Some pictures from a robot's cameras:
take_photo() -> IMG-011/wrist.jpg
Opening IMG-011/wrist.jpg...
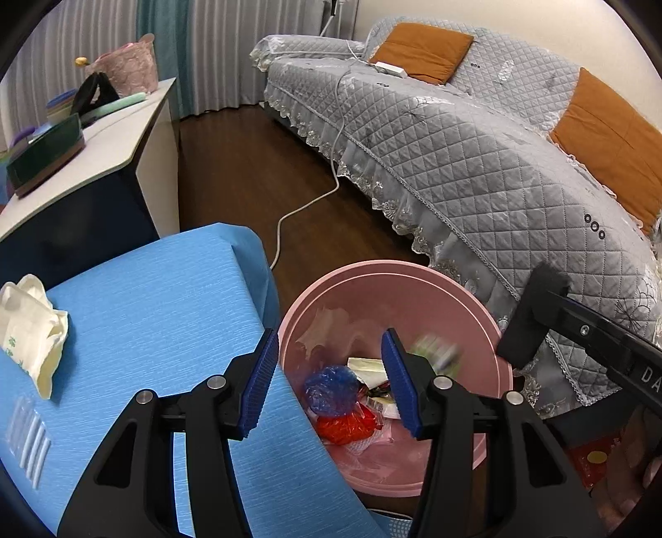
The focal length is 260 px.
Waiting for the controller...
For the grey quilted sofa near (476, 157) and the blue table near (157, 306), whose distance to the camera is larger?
grey quilted sofa
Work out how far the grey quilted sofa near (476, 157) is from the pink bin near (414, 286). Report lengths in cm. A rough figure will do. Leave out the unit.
30
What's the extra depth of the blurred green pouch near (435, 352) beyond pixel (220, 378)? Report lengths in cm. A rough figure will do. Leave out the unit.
25
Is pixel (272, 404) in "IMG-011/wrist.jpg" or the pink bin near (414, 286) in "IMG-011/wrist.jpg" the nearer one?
pixel (272, 404) in "IMG-011/wrist.jpg"
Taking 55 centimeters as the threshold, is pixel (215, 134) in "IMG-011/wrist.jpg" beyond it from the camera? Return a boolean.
True
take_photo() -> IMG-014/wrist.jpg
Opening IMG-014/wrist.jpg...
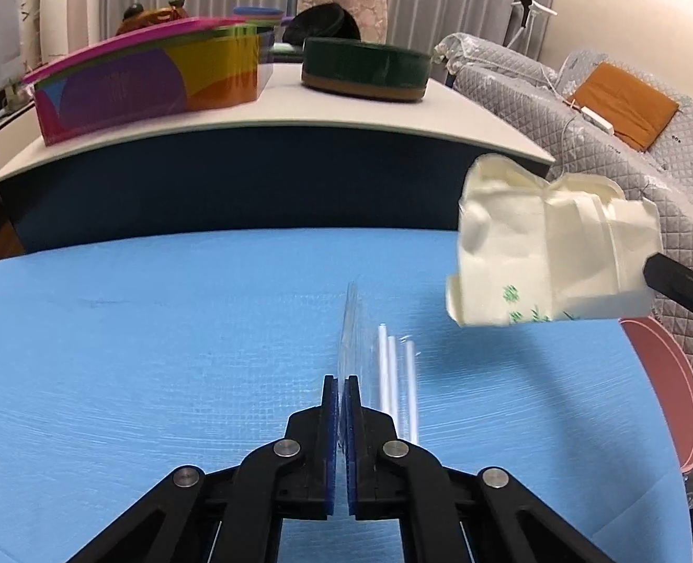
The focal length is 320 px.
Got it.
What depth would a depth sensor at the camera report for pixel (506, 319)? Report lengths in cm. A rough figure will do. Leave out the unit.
15
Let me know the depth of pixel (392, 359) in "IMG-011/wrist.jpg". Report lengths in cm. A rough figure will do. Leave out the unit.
10
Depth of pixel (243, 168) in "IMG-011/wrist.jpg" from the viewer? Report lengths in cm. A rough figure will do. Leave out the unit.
97
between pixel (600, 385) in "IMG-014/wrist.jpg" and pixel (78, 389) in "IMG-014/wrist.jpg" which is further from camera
pixel (600, 385) in "IMG-014/wrist.jpg"
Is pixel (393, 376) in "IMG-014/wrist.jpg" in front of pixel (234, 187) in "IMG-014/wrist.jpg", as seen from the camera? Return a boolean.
True
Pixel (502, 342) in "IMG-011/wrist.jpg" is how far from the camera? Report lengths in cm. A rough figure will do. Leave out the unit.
13
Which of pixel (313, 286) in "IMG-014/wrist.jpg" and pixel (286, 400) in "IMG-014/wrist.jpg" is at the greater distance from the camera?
pixel (313, 286) in "IMG-014/wrist.jpg"
